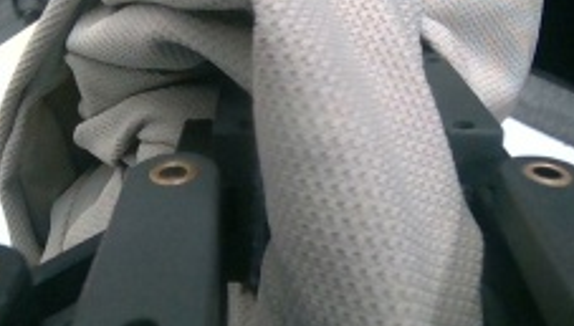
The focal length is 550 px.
1. Distance of the spot at pixel (x=145, y=261) from the lens (mm)?
approximately 63 mm
2. Is the spot at pixel (x=514, y=137) nearer to the camera than the spot at pixel (x=496, y=324), or the other way round?
the spot at pixel (x=496, y=324)
3. For this image, determine the depth of the woven cloth at (x=327, y=94). Answer in mm.
approximately 65 mm
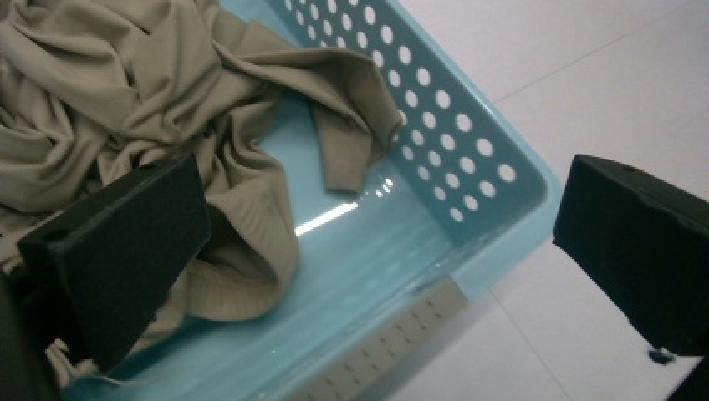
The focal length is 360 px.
4. Distance of the cloth at (x=168, y=101) from the lens (mm)?
approximately 155 mm
5. Is the spot at pixel (x=527, y=213) nearer to the camera than the spot at pixel (x=281, y=249), or the other way round?
the spot at pixel (x=527, y=213)
6. For this image, determine the depth of the spot at pixel (x=656, y=99). Answer in mm.
approximately 297 mm
